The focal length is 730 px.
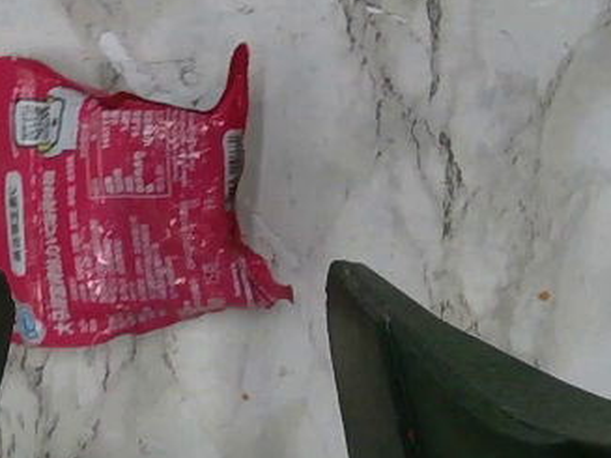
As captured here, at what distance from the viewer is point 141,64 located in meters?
0.214

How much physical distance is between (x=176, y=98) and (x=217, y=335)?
7.4cm

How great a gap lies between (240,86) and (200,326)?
0.076 m

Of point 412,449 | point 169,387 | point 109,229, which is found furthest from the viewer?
point 169,387

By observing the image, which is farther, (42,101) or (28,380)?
(28,380)

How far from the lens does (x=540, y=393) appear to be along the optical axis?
86 millimetres

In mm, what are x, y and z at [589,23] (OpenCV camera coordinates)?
(78, -57, 212)

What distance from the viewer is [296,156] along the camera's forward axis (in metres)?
0.218

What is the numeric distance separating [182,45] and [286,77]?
33mm

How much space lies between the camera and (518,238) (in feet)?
0.727

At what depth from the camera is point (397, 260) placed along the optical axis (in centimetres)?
22.3

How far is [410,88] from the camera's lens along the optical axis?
215mm

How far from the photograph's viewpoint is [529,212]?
0.220 m

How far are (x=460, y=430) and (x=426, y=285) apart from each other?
146 millimetres

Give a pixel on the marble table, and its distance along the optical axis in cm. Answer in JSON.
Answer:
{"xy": [496, 12], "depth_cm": 21.2}

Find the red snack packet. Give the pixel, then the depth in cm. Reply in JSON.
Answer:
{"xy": [113, 200], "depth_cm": 20.0}

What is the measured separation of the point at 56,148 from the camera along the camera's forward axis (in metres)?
0.203

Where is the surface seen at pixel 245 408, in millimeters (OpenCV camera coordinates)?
(-19, 55, 230)

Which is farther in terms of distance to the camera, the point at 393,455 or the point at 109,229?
the point at 109,229
